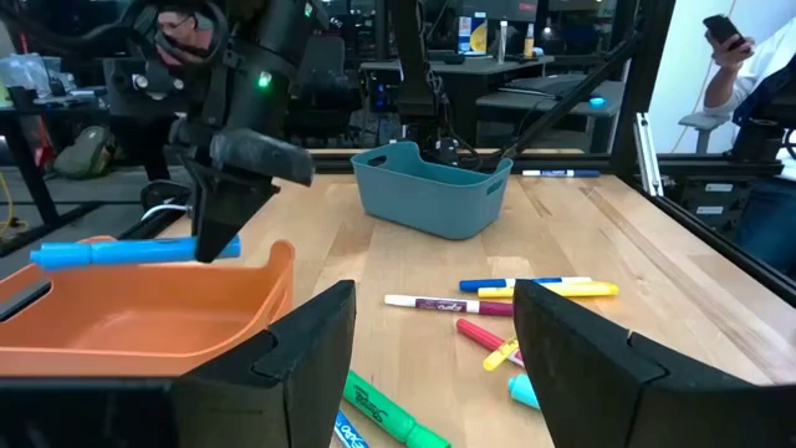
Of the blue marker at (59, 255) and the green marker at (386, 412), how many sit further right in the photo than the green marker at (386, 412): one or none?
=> none
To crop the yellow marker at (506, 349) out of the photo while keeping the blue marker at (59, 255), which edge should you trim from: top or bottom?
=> bottom
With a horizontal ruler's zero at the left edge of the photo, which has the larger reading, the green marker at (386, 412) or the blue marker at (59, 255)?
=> the green marker
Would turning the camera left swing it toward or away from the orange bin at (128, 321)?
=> toward
